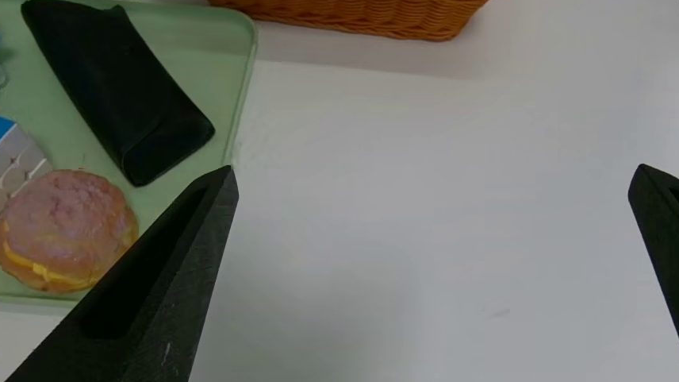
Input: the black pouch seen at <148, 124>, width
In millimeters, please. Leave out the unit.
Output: 66
